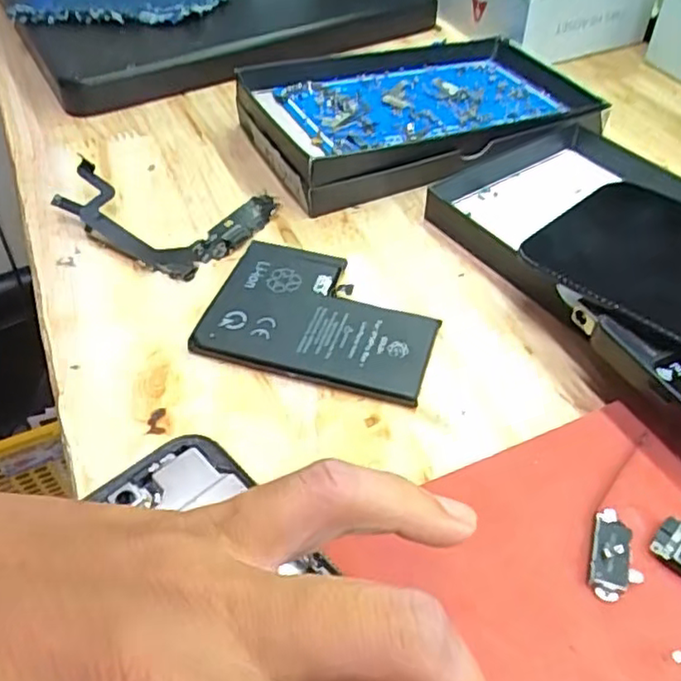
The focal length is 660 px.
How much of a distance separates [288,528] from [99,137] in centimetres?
29.4

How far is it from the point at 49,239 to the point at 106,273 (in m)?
0.041

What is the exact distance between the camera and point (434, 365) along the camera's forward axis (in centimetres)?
24.7

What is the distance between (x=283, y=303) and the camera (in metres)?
0.265

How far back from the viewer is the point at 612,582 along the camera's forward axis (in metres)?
0.181

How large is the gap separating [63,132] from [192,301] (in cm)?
16.5

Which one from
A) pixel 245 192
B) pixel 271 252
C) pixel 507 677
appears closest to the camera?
pixel 507 677

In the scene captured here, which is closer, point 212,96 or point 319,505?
point 319,505

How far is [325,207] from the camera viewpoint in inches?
12.10

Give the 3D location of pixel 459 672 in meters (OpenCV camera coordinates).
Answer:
(0.021, 0.060, 0.119)

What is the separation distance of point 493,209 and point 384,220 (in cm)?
5.3

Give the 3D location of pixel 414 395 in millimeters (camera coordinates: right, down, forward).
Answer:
(26, 20, 235)

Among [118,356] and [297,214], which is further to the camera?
[297,214]

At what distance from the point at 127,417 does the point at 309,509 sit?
0.118 meters

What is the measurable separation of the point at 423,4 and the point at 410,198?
0.609 feet

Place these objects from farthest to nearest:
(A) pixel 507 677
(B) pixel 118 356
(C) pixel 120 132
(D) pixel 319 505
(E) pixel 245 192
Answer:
1. (C) pixel 120 132
2. (E) pixel 245 192
3. (B) pixel 118 356
4. (A) pixel 507 677
5. (D) pixel 319 505

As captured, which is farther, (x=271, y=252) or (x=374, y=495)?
(x=271, y=252)

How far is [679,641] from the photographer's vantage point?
174mm

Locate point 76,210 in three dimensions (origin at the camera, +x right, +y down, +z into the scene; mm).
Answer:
(-121, -60, 303)

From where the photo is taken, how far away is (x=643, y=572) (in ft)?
0.604

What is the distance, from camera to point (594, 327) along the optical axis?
0.229 meters

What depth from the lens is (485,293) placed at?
0.901 feet

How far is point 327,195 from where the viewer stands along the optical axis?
0.989 feet
